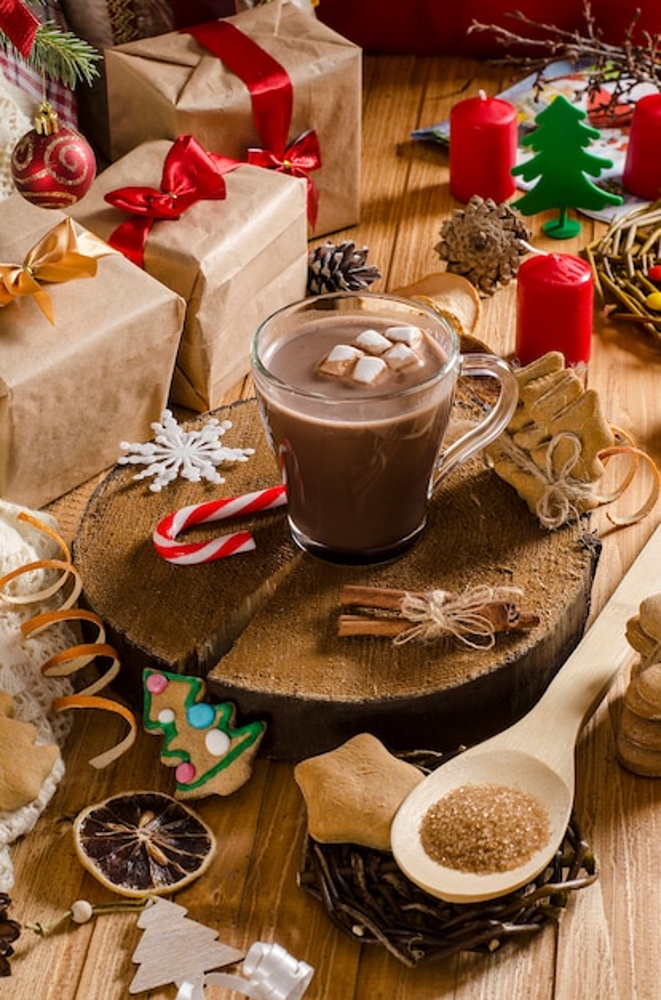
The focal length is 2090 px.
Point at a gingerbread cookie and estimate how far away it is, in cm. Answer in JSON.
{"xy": [553, 443], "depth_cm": 86.0}
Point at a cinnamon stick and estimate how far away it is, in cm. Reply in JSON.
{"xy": [403, 623], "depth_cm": 82.7}
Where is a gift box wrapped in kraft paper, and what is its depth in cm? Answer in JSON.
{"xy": [205, 248], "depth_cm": 97.3}
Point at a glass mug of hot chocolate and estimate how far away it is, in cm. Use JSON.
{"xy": [366, 417], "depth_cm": 80.6}
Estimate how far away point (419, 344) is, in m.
0.832
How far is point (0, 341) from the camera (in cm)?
91.8
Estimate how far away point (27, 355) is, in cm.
91.2
